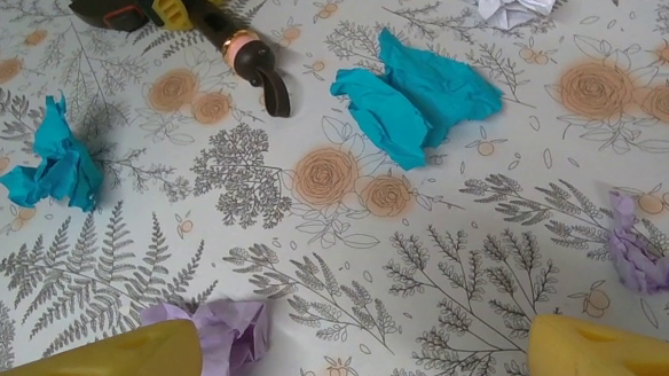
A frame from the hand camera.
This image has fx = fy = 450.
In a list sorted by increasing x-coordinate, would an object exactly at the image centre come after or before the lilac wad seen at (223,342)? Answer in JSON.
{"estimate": "after"}
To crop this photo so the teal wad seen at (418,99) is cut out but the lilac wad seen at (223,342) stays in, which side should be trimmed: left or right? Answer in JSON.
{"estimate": "right"}
